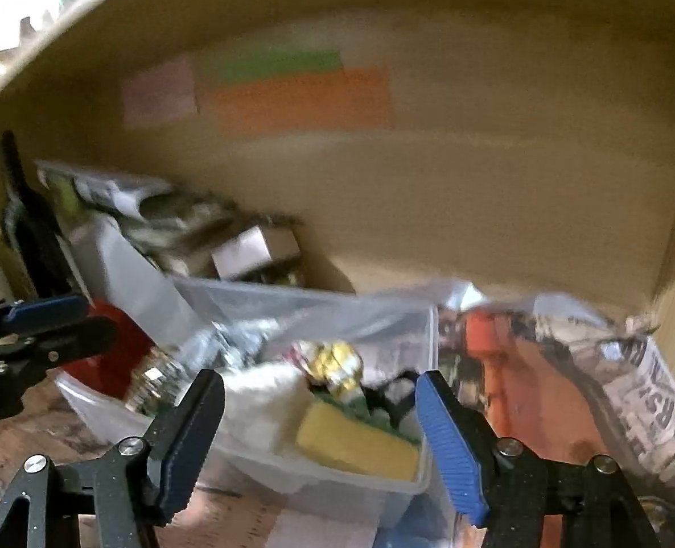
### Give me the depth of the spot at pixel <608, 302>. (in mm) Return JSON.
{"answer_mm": 305}

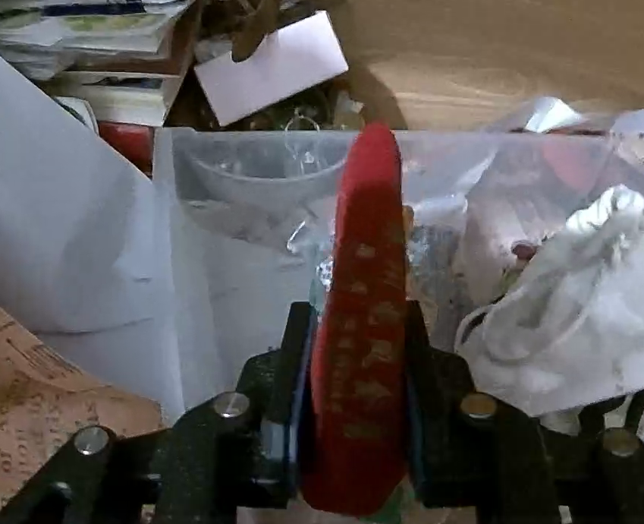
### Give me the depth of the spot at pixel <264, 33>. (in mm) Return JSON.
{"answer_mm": 198}

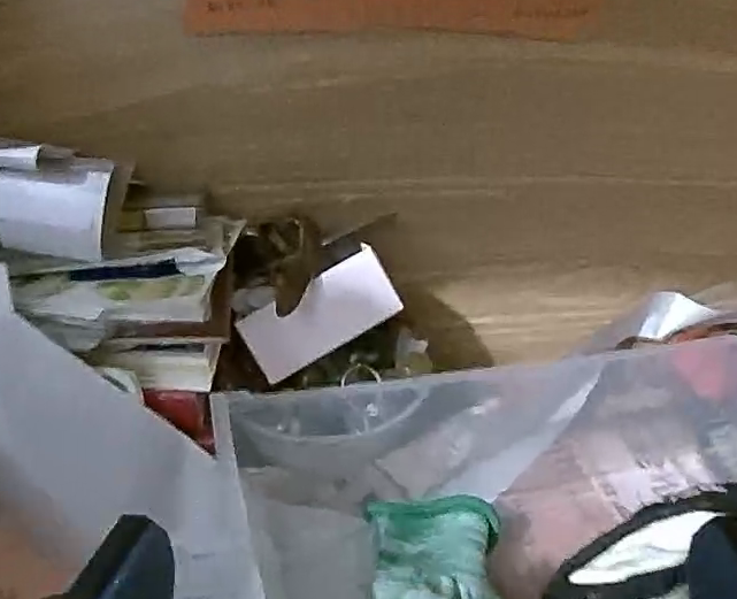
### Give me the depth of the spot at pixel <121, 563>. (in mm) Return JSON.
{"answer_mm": 94}

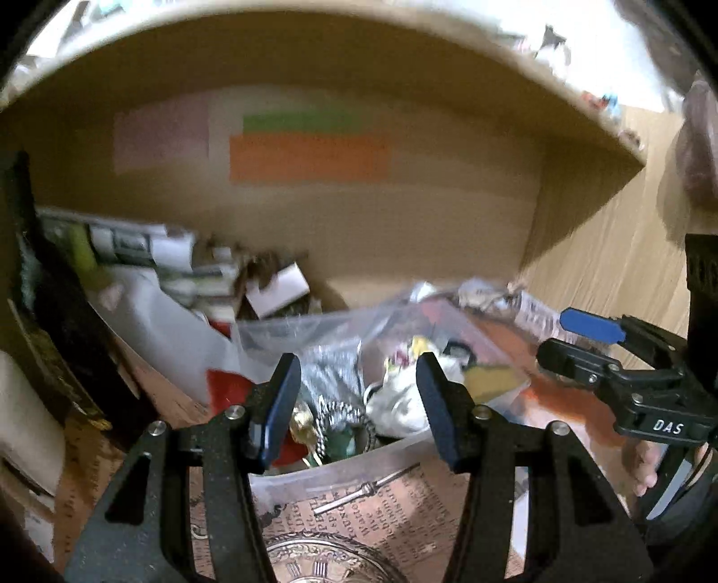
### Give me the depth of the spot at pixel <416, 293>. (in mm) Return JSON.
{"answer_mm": 459}

